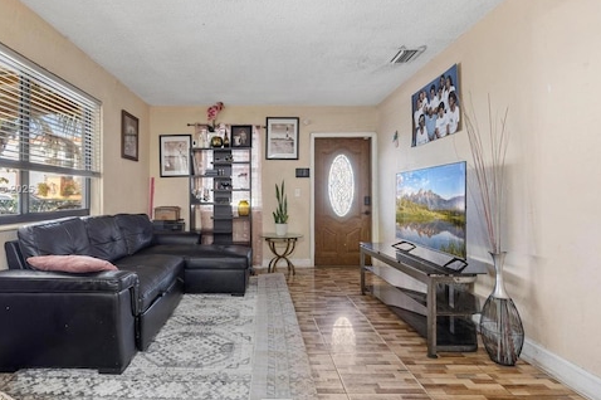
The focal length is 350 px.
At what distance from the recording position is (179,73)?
3.92 metres

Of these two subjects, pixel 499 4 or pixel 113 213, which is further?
pixel 113 213

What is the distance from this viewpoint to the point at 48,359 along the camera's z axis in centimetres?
204

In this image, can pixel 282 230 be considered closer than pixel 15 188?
No

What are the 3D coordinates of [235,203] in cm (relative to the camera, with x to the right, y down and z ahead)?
(-102, 4, 536)

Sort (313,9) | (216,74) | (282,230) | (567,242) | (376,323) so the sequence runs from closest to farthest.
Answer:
(567,242), (313,9), (376,323), (216,74), (282,230)

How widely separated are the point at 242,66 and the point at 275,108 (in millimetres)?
1770

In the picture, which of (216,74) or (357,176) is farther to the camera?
(357,176)

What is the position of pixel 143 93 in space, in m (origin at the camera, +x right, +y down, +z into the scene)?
(-2.19, -1.48, 4.68)

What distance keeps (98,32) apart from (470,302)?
12.3ft

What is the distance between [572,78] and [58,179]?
3968 millimetres

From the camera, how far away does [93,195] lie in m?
3.73

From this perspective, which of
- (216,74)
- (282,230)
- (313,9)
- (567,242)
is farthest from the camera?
(282,230)

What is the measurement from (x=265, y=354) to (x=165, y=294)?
40.1 inches

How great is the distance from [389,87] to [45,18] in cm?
382

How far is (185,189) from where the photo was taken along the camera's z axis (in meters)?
5.42

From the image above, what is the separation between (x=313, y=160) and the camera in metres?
5.62

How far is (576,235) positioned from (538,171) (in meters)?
0.47

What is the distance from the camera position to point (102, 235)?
3206 millimetres

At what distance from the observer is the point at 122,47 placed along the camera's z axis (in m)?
3.18

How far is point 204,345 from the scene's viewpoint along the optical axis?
8.36 ft

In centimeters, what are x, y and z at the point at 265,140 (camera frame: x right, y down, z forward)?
(-57, -95, 549)

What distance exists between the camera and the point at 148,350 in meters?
2.42
